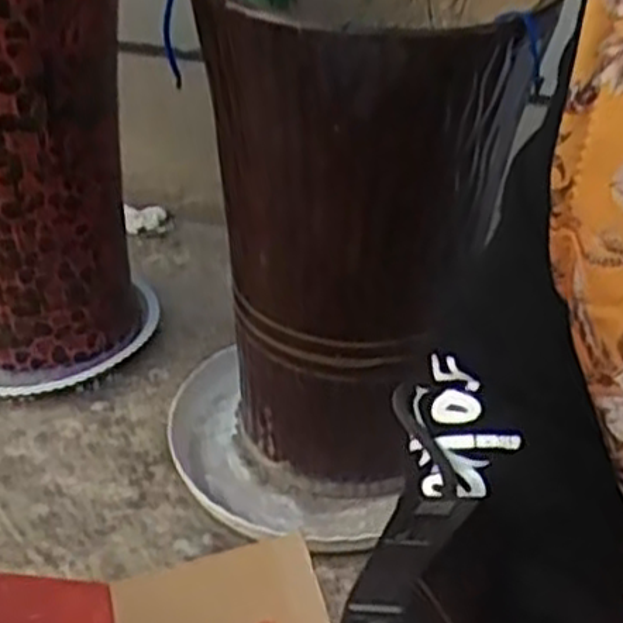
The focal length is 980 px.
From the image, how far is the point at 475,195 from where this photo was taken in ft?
2.614

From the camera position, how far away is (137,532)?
3.122ft

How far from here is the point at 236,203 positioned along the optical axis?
856 mm

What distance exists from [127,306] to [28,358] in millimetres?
139

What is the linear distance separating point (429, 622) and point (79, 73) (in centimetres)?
81.3

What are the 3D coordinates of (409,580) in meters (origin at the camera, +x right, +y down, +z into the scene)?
(0.025, 0.068, 0.246)

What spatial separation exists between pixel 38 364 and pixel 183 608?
430 mm

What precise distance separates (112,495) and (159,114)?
21.57 inches

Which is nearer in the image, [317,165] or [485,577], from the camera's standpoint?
[485,577]

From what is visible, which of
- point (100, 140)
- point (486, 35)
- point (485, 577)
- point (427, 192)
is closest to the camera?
point (485, 577)

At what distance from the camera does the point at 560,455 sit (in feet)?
1.073

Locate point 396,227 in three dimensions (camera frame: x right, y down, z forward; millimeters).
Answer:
(69, -67, 784)

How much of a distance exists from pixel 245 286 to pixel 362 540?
0.264 metres

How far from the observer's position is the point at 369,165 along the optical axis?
0.746 meters

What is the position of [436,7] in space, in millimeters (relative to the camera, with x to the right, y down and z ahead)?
(116, -283, 908)

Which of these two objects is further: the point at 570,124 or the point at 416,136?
the point at 416,136

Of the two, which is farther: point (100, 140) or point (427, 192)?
point (100, 140)

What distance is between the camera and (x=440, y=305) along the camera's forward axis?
848 mm

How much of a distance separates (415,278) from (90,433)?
433mm

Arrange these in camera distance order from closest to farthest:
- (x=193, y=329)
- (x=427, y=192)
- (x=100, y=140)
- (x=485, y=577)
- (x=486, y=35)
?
(x=485, y=577), (x=486, y=35), (x=427, y=192), (x=100, y=140), (x=193, y=329)

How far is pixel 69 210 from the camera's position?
102.5 cm

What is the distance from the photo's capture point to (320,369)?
0.890 metres

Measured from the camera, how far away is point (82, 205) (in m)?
1.030
